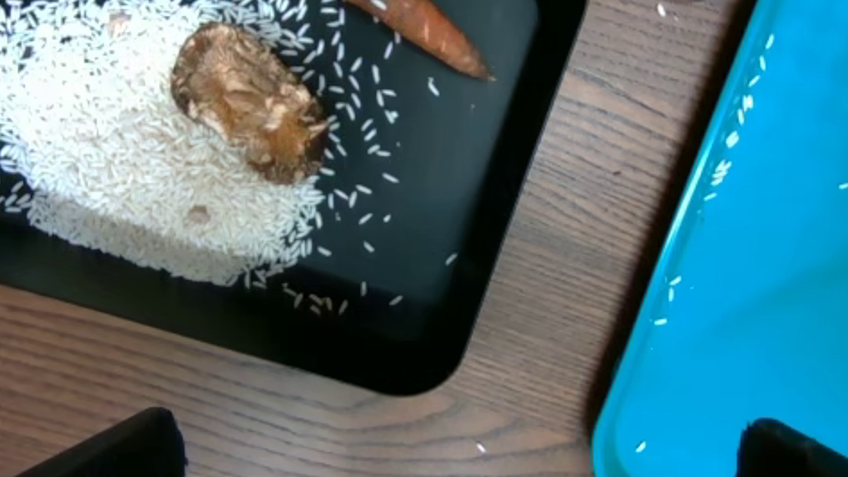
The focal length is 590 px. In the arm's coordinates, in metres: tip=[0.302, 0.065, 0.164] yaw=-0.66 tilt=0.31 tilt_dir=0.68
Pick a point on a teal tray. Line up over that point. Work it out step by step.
Teal tray: at (838, 320)
Where the gripper would land: (432, 253)
Gap right in the image ≈ 0.198 m
Gap up in the image ≈ -0.035 m
Image right, in the arm's axes = (cos(yaw), sin(yaw)) = (cos(-0.66), sin(-0.66)) = (0.790, -0.613)
Image up, in the arm's axes = (-sin(yaw), cos(yaw)) = (0.613, 0.790)
Move = gap right · image right + gap up · image up = 0.198 · (0.790, -0.613) + (-0.035) · (0.613, 0.790) = (0.135, -0.149) m
Goal = tip + move = (0.302, 0.065) + (0.135, -0.149) = (0.437, -0.084) m
Distance to move = √(0.135² + (-0.149)²) = 0.201 m
Lined up before the move (within 0.02 m)? 0.201 ≥ 0.02, so no
